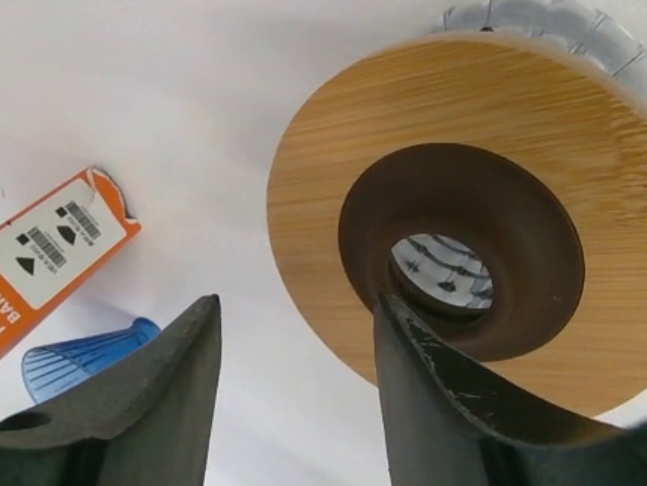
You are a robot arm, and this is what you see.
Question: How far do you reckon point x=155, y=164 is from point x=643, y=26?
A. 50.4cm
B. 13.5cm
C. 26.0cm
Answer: C

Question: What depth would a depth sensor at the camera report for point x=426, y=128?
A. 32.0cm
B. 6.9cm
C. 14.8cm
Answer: C

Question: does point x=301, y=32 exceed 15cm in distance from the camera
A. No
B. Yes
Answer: B

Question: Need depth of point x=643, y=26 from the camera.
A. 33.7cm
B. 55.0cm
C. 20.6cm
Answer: C

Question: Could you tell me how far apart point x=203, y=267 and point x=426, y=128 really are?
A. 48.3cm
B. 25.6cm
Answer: B

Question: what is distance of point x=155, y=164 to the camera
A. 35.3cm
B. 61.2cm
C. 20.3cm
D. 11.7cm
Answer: A

